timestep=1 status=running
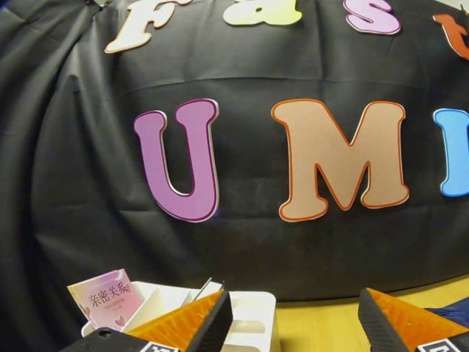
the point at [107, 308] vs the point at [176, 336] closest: point at [176, 336]
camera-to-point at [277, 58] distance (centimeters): 56.4
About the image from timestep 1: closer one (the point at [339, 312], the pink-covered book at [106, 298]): pink-covered book at [106, 298]
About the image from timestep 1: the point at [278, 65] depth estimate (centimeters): 56.3
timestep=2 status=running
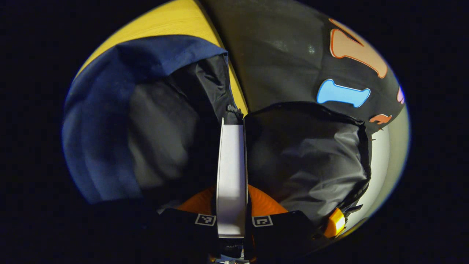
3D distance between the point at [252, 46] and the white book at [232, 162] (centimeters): 34.0
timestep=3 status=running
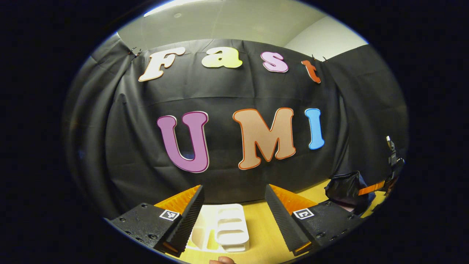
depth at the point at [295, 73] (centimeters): 42.7
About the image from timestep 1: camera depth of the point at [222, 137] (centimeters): 58.4
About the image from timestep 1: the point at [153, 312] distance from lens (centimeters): 44.0
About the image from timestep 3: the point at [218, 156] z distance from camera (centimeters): 38.6
